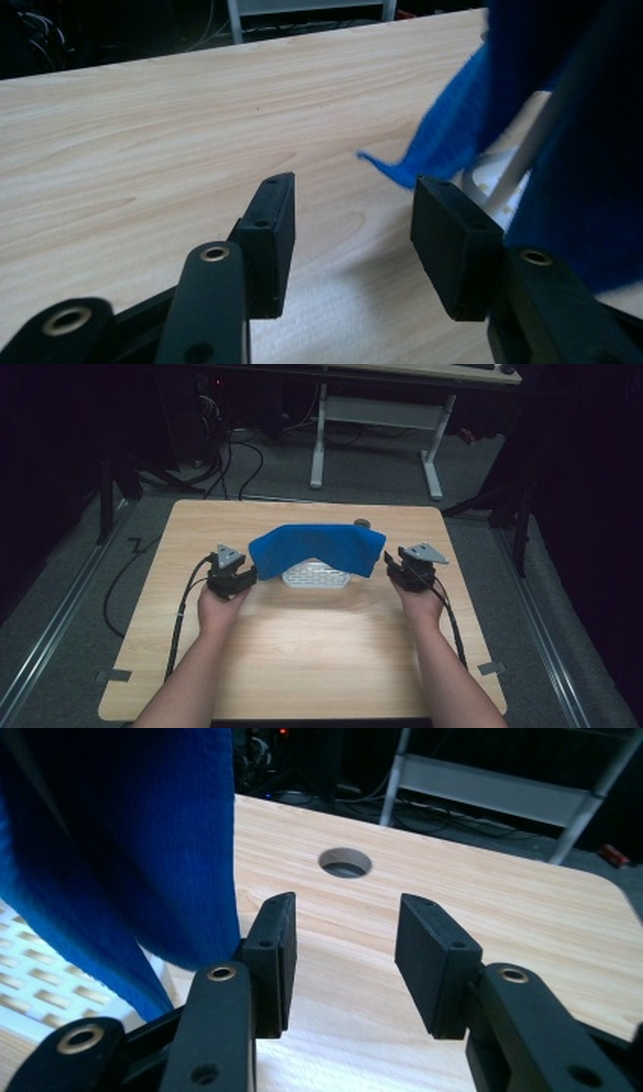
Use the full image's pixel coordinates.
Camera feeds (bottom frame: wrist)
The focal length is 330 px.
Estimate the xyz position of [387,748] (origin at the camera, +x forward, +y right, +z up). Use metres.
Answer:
(1.700, 0.345, 0.835)

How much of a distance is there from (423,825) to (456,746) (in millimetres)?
392

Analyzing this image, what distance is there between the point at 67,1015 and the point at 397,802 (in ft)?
6.149

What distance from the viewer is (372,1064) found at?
0.556 ft

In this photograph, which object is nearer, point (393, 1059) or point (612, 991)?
point (393, 1059)

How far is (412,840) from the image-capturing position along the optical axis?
34.3 centimetres

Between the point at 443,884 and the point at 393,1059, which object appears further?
the point at 443,884

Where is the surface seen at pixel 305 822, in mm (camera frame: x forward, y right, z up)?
(355, -16, 94)

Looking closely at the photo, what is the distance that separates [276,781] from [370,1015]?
1.764 m

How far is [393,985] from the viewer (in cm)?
20.7

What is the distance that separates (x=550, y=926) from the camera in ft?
0.858

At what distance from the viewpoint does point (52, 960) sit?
0.188 meters

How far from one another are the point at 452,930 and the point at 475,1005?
1.9 cm

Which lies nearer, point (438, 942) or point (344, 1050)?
point (438, 942)

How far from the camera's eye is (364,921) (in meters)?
0.249

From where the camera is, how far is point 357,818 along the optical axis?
1733 mm

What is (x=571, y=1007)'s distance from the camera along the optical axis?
0.675 ft

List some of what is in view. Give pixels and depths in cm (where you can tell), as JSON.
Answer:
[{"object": "rack", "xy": [46, 985], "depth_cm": 17.6}, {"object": "cloth", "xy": [129, 842]}]
